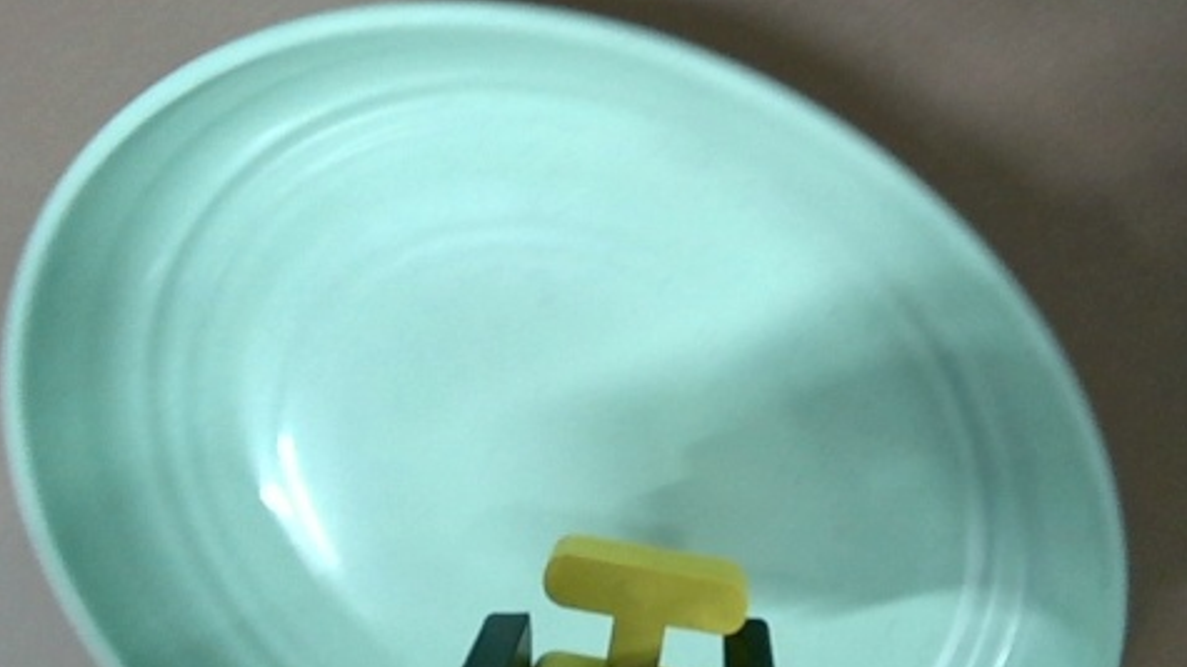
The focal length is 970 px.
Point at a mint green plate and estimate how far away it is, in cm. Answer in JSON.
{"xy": [413, 293], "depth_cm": 17.6}
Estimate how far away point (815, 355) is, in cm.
16.3
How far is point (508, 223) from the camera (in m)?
0.17
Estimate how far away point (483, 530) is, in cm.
19.6
